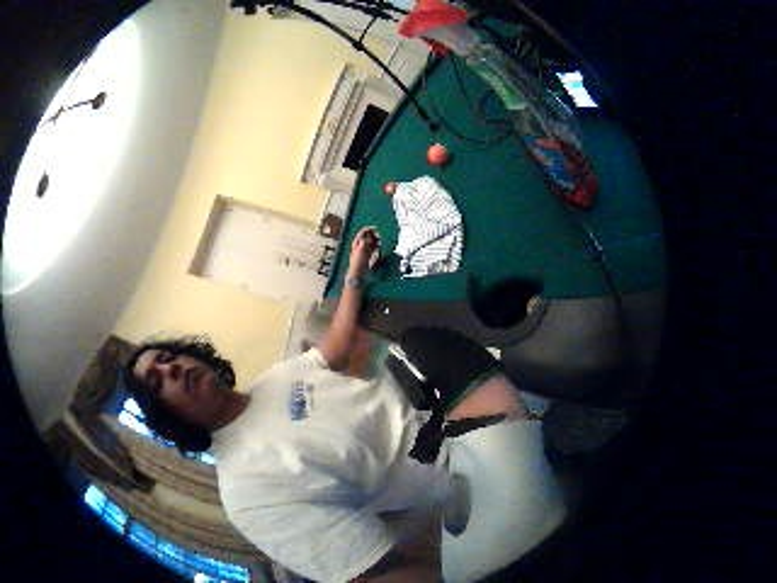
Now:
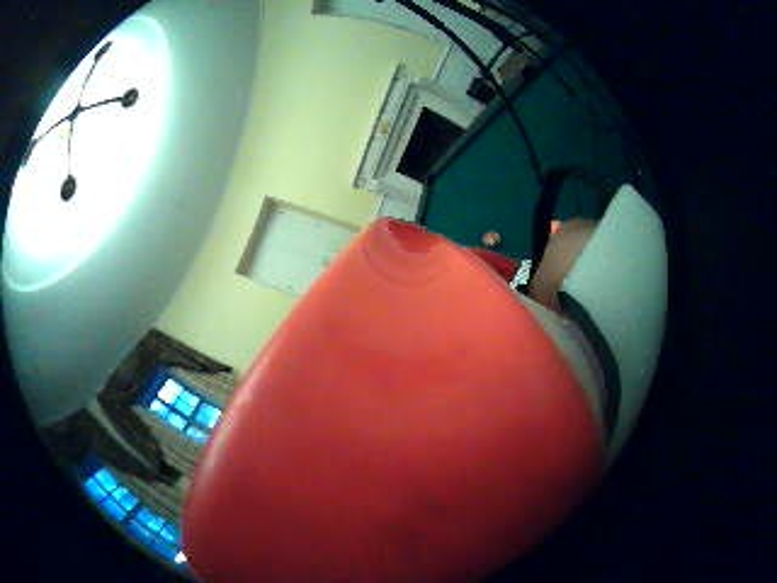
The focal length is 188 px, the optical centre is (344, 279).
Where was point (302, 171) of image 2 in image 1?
[252, 169]
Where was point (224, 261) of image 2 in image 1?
[177, 261]
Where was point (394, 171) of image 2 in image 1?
[340, 166]
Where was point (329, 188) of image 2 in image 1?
[278, 184]
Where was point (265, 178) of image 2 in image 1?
[216, 177]
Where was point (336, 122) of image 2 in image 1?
[285, 121]
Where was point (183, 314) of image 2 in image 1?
[139, 318]
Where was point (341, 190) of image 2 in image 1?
[289, 186]
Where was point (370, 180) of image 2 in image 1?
[317, 176]
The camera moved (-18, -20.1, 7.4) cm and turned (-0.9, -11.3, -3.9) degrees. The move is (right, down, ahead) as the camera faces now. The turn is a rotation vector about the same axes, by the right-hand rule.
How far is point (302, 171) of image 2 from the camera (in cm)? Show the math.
Same point in image 1: (252, 169)
Lens distortion: too large to triangulate
Depth ≈ 296.4 cm
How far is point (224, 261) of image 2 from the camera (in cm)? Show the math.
Same point in image 1: (177, 261)
Lens distortion: too large to triangulate
Depth ≈ 309.2 cm
